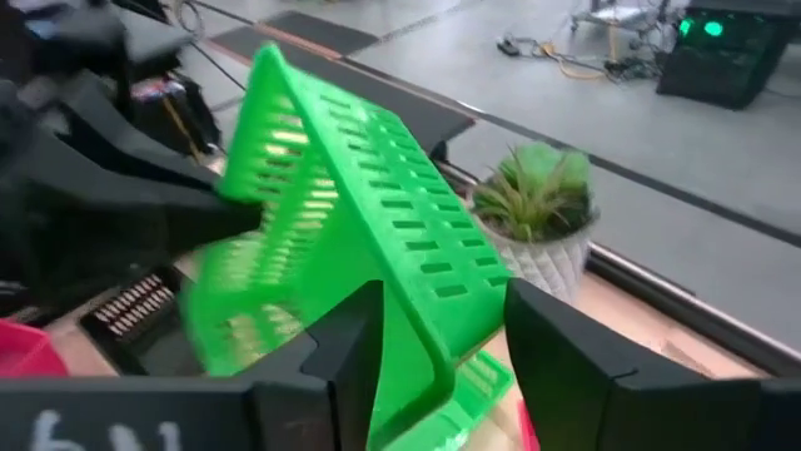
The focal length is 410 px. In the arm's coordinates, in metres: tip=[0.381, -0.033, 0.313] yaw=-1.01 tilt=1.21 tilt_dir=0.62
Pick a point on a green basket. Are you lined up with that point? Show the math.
Green basket: pixel (368, 221)
Going straight down, the gripper lands at: (446, 295)
Gap right in the picture ≈ -0.017 m
Gap up in the picture ≈ 0.006 m
Picture right, in the arm's axes = (cos(yaw), sin(yaw)) = (cos(-1.01), sin(-1.01)) = (0.532, -0.847)
Picture up, in the arm's axes = (-sin(yaw), cos(yaw)) = (0.847, 0.532)
Move = gap right × picture right + gap up × picture up = -0.017 × (0.532, -0.847) + 0.006 × (0.847, 0.532) = (-0.004, 0.018) m
Target = tip + move = (0.381, -0.033) + (-0.004, 0.018) = (0.377, -0.015) m
Length of the move = √((-0.004)² + 0.018²) = 0.018 m
Lined up (within 0.02 m)? 0.018 < 0.02, so yes
